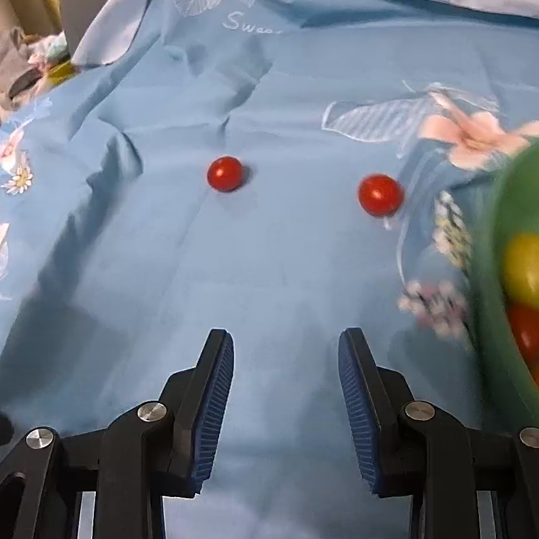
**Question:** quick one: does the blue flowered cloth located at x=87, y=252 move right or left to get to the bright red tomato located at x=379, y=196?
**Answer:** Right.

**Question:** For grasp planning: is the width of the bright red tomato located at x=379, y=196 more than 1 centimetre? Yes or no?
**Answer:** Yes.

